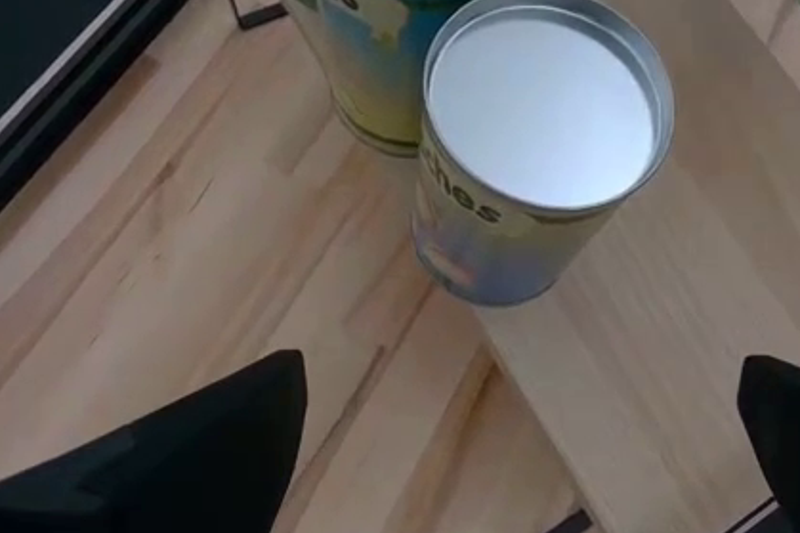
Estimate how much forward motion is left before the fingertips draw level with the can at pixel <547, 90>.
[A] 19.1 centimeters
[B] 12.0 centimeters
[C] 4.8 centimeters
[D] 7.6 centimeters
D
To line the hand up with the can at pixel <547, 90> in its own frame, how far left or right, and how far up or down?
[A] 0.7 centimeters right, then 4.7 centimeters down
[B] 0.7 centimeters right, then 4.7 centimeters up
B
